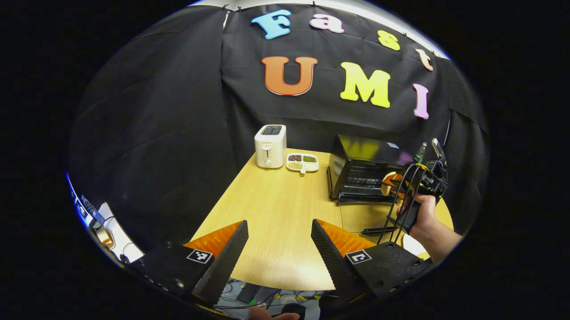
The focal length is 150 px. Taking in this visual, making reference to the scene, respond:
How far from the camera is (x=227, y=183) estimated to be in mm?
869

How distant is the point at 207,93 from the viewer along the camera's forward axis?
563 millimetres

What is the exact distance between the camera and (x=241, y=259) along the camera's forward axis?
0.862 feet

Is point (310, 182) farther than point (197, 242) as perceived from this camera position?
Yes

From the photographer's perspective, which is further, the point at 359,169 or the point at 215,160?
the point at 215,160

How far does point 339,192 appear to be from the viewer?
43.8 cm

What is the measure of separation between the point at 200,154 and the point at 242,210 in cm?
43.8

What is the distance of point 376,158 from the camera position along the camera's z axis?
37.3cm

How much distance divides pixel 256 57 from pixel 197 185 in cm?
87.6

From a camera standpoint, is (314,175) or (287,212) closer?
(287,212)

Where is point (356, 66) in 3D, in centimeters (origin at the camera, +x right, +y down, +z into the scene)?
(44.4, -66.8, 58.3)

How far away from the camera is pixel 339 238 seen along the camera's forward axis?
0.100 metres

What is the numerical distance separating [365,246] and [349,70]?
93.9 centimetres

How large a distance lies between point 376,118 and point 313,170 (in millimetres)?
591

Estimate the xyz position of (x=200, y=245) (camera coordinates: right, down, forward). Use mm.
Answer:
(-68, 76, 82)

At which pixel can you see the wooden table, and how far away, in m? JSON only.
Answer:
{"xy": [276, 213], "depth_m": 0.410}

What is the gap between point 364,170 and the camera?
1.756ft

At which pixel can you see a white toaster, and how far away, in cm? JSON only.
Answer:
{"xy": [269, 145], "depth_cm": 54.3}

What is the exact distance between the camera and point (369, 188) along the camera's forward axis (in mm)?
433
